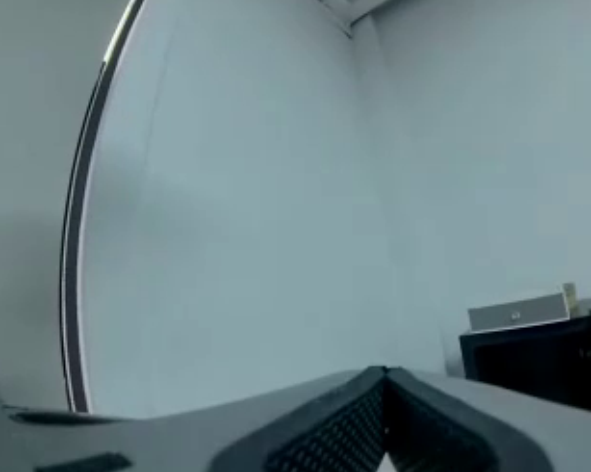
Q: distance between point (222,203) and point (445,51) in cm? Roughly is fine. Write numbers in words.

one hundred nineteen centimetres

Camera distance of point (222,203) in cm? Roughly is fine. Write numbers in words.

seventy-one centimetres

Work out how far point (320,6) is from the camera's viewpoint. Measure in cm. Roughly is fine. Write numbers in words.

one hundred thirty-two centimetres

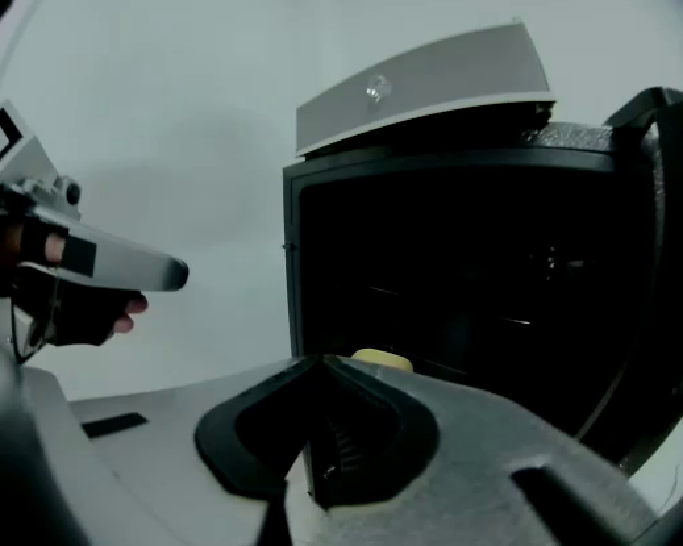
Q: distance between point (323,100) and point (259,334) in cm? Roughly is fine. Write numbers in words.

sixty-four centimetres

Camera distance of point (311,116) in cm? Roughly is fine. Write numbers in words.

eighteen centimetres

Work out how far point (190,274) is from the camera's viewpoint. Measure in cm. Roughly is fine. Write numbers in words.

forty-two centimetres

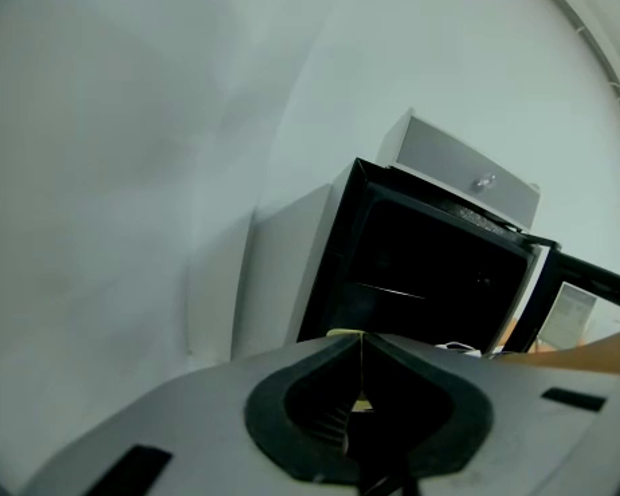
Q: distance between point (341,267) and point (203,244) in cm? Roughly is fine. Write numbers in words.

forty-four centimetres

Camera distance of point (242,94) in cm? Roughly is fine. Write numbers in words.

forty-two centimetres

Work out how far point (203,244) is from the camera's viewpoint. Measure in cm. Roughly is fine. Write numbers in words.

fifty-three centimetres

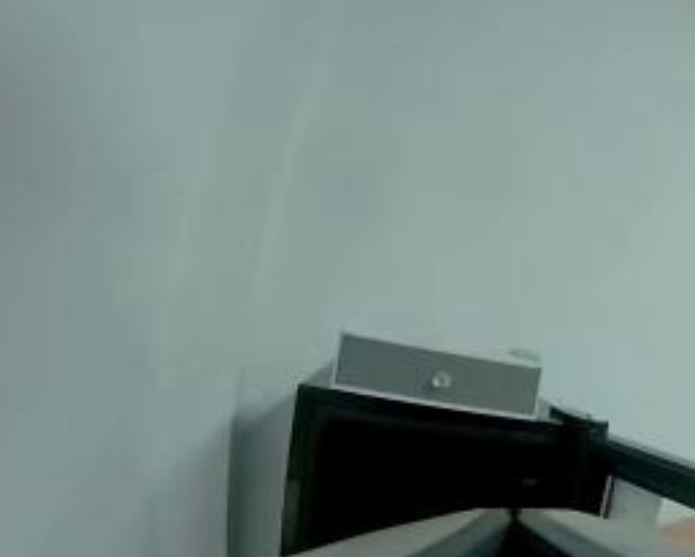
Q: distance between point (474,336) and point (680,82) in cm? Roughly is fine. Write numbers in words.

eighty-seven centimetres

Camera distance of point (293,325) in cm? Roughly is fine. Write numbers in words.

eighty-one centimetres

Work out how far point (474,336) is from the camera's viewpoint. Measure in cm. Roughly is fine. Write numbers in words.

seventy-eight centimetres

